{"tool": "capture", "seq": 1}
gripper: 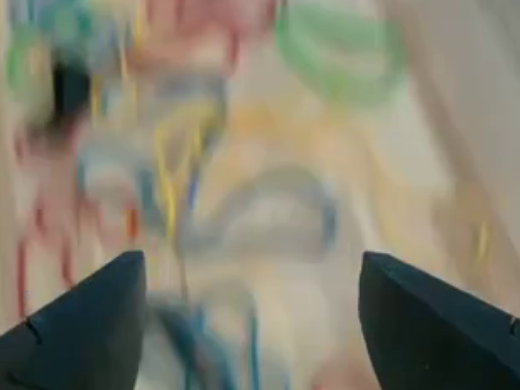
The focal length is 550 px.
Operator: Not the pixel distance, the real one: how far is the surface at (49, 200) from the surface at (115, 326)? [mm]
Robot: Somewhere around 242mm.
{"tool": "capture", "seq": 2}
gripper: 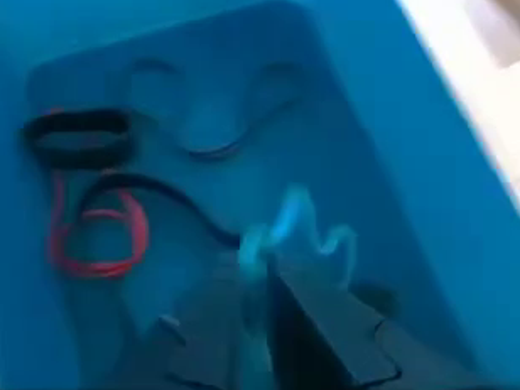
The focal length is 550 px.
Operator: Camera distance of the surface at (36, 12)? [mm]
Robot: It's 270mm away.
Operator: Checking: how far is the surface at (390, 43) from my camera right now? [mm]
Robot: 246mm or so.
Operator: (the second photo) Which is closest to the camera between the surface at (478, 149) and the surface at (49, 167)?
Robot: Looks like the surface at (478, 149).
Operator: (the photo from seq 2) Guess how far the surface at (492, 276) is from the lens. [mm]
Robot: Around 219mm.
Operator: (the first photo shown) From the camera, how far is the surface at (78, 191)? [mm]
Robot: The camera is 297mm from the surface at (78, 191).
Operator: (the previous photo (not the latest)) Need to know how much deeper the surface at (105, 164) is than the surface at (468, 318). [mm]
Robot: About 216mm further away.
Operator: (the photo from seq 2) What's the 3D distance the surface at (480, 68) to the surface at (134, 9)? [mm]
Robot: Best guess: 187mm.
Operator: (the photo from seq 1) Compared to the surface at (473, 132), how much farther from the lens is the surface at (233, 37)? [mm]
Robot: 43mm farther.
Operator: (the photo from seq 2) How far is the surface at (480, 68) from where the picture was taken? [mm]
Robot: 302mm.
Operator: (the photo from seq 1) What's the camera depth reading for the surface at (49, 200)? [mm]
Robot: The camera is 301mm from the surface at (49, 200).
